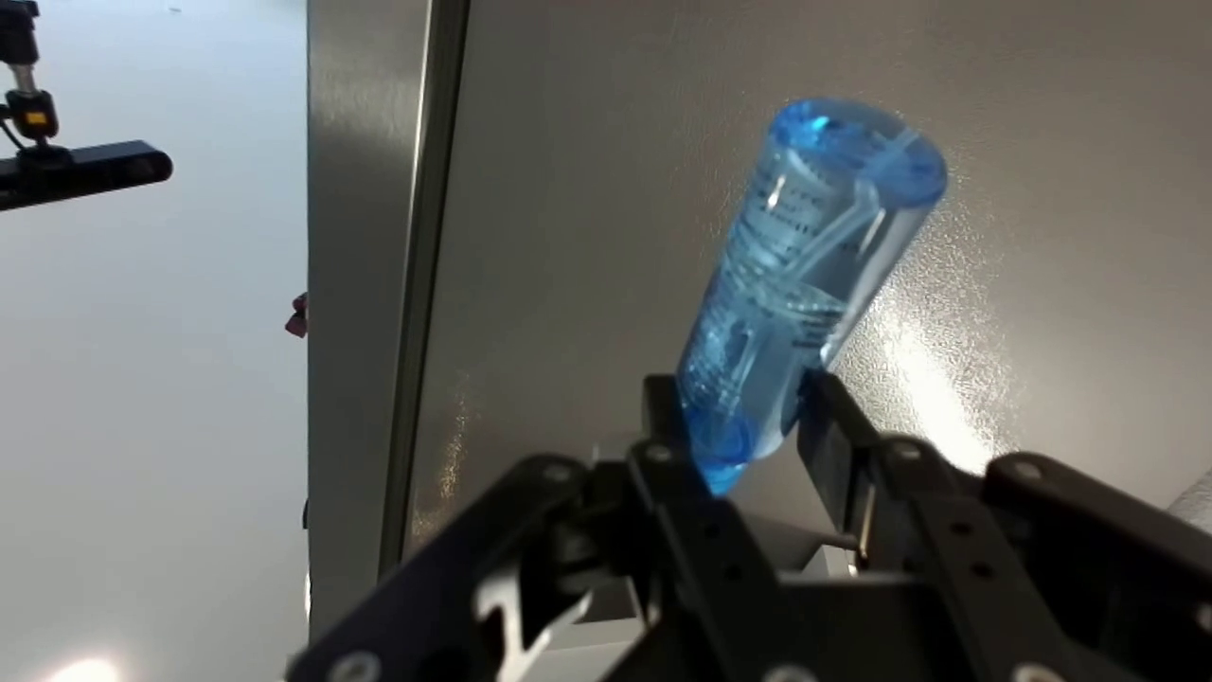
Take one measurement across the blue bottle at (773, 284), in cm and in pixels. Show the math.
Physical span ≈ 3.1 cm
Endpoints: (722, 251), (849, 334)
Span in pixels = √((849 - 722)² + (334 - 251)²) = 152 px
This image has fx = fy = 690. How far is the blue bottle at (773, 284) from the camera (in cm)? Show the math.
Distance from the camera = focal length × physical span / span in pixels = 690 × 3.1 / 152 = 14.1 cm
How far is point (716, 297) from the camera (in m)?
0.152
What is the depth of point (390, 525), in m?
0.585
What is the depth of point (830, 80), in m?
0.379
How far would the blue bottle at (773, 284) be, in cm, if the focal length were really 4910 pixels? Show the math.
Distance from the camera = focal length × physical span / span in pixels = 4910 × 3.1 / 152 = 100.1 cm
